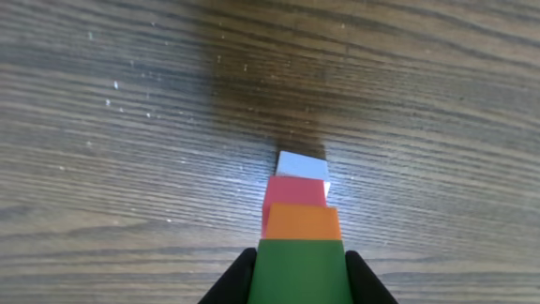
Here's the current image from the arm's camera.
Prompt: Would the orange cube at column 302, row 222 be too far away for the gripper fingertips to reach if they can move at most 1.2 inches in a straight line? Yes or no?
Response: No

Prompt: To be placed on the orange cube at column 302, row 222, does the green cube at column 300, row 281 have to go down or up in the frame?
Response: up

